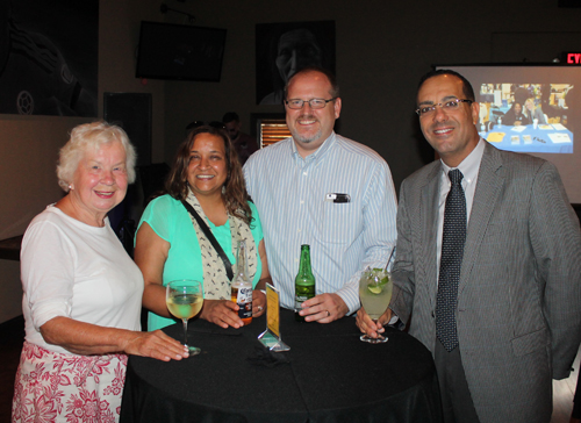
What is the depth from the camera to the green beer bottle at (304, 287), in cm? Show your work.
Edge pixels: (305, 244), (303, 321)
Physical size across the view ≈ 29.9 cm
Size in pixels = sqrt((305 - 303)^2 + (321 - 244)^2) = 77 px
Focal length ≈ 480 px
Distance = focal length * physical size / size in pixels = 480 * 29.9 / 77 = 186.4 cm
